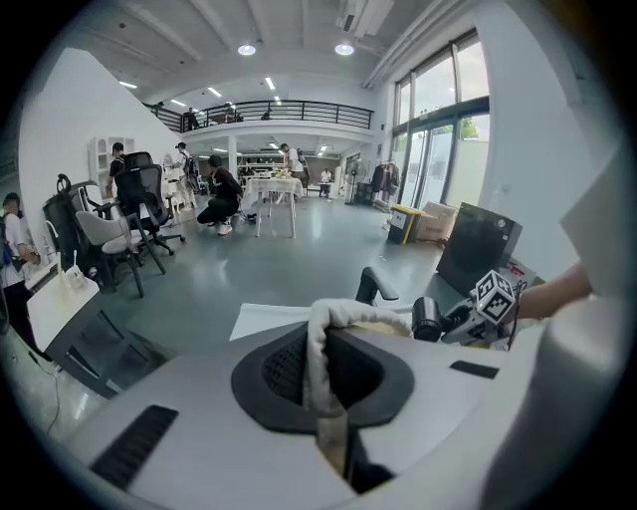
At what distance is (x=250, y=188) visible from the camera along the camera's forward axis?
155.3 centimetres

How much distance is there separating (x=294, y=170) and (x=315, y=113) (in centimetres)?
296.9

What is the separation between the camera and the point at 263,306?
1.277 ft

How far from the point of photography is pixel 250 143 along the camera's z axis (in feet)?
16.511

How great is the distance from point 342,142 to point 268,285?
20.451ft

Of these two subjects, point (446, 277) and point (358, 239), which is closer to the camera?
point (446, 277)

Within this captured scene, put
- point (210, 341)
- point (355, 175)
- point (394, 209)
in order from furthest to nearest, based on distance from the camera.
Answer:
point (355, 175), point (394, 209), point (210, 341)

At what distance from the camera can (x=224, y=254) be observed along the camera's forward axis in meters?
1.496

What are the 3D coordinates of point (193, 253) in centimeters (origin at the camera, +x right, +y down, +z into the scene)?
(-139.2, 5.4, 144.3)

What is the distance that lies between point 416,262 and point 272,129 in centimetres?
565.4

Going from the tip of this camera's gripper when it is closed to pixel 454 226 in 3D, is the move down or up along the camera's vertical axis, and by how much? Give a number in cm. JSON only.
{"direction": "up", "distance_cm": 28.9}

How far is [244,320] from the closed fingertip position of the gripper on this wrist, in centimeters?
33.3

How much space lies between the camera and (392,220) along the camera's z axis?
210.4 centimetres

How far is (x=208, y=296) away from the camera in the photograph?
3.151 feet

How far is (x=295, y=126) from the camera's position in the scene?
13.813 ft

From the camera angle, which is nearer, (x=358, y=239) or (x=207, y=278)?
(x=207, y=278)

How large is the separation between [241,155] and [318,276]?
6.085 metres

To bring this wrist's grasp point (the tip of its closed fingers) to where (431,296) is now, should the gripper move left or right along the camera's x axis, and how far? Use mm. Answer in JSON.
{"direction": "right", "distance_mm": 1041}

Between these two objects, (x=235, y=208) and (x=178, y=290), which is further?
(x=235, y=208)

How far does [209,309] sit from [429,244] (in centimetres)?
304.3

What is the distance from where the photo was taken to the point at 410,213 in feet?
6.119

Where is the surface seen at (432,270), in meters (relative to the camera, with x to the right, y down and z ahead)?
(1.385, 0.255, 1.495)

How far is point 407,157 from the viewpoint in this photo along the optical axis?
3.245m

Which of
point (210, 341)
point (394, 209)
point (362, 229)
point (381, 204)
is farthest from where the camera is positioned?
point (381, 204)

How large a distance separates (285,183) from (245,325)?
61.72 inches

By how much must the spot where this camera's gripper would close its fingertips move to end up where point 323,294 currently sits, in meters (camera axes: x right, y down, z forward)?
(0.060, 0.297, 1.013)

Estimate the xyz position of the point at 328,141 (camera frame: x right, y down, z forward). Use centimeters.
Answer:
(55.6, -429.0, 524.7)
